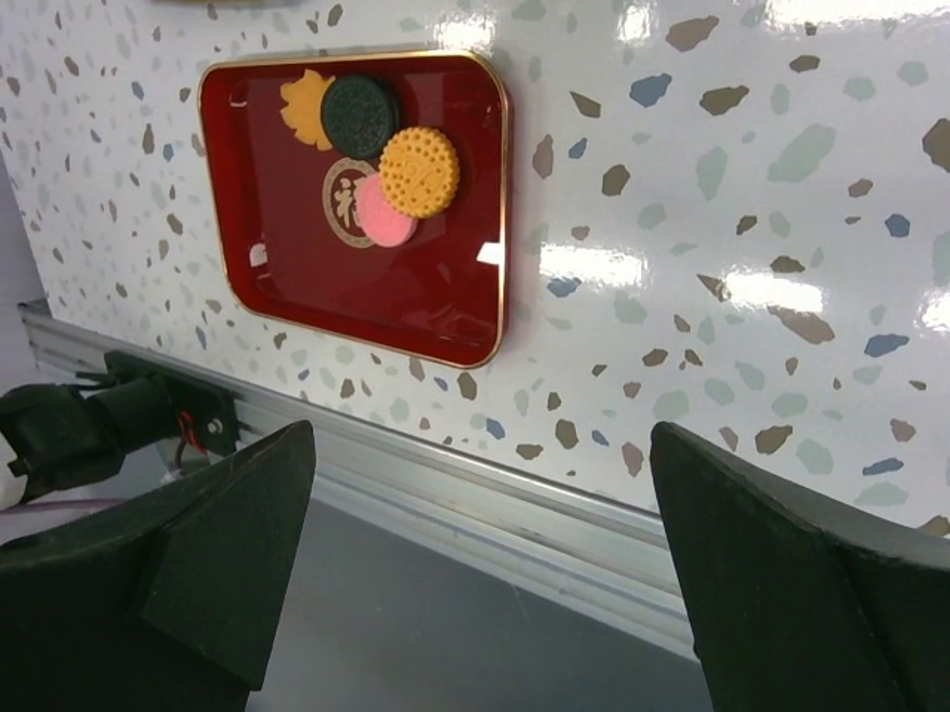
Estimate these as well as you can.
The answer for where the red tray @ (426, 297) is vertically in the image relative to the orange cookie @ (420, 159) is down.
Decreasing the gripper's distance from the orange cookie requires a lateral move to the left.
Horizontally, the gripper falls on this side of the red tray @ (426, 297) in the photo: right
